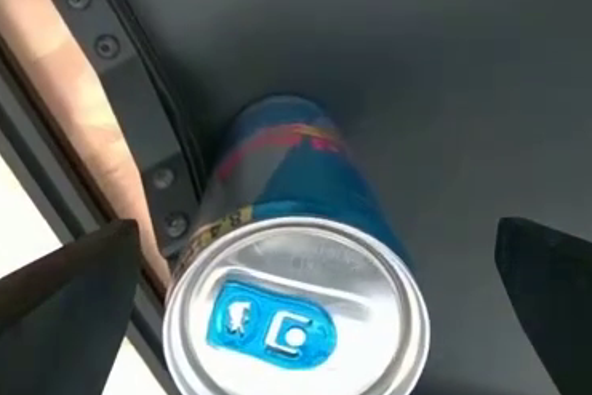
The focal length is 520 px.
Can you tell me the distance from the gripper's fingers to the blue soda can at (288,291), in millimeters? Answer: Distance from the claw tips to the blue soda can at (288,291) is estimated at 14mm.
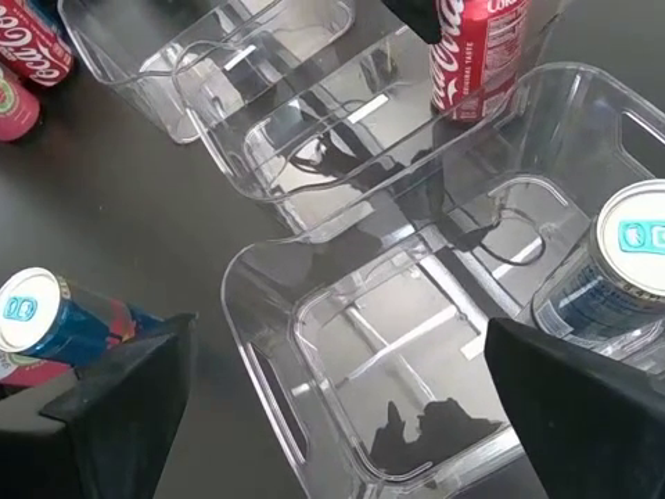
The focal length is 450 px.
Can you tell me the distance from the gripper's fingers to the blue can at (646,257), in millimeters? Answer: Distance from the claw tips to the blue can at (646,257) is estimated at 151mm.
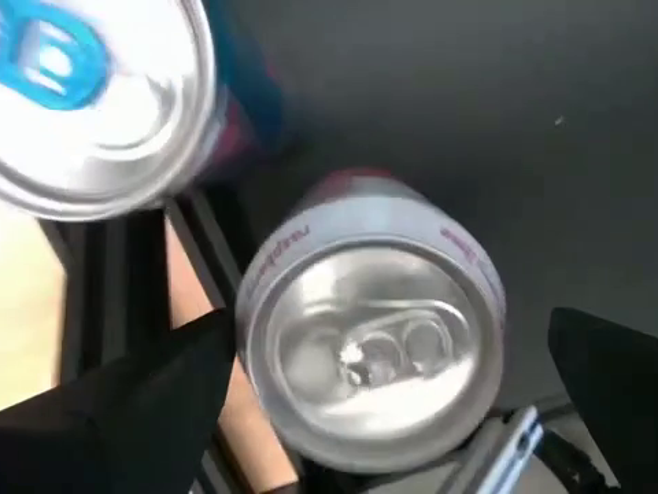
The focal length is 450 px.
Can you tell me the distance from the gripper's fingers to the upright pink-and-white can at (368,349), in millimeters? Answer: Distance from the claw tips to the upright pink-and-white can at (368,349) is estimated at 19mm.
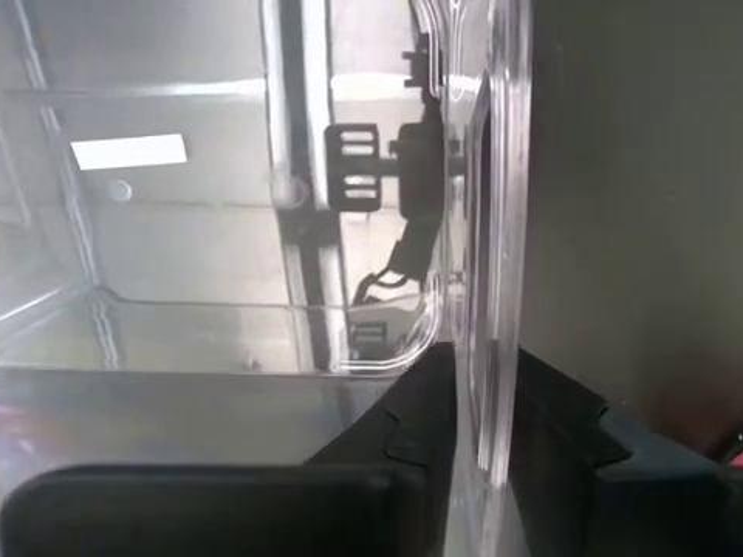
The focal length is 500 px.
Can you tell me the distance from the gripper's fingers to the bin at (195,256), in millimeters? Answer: Distance from the claw tips to the bin at (195,256) is estimated at 128mm.
